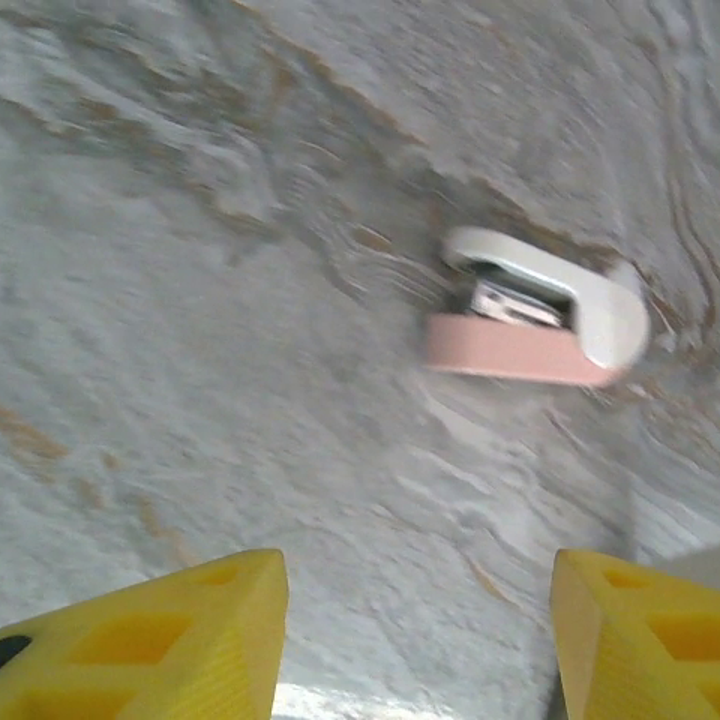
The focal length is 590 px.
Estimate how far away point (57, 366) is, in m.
0.152
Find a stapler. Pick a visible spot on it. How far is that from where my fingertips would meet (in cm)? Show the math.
Where the fingertips would meet: pixel (419, 582), depth ≈ 9.3 cm
Stapler: pixel (531, 315), depth ≈ 17.5 cm
Forward = object depth - fingertip depth = 17.5 - 9.3 = 8.2 cm
Right of the fingertips ≈ 3.5 cm
Down from the fingertips ≈ -4.8 cm
Distance = sqrt(forward^2 + right^2 + down^2) = sqrt(8.2^2 + 3.5^2 + (-4.8)^2) = 10.1 cm
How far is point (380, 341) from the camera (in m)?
0.181
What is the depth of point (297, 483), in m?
0.172
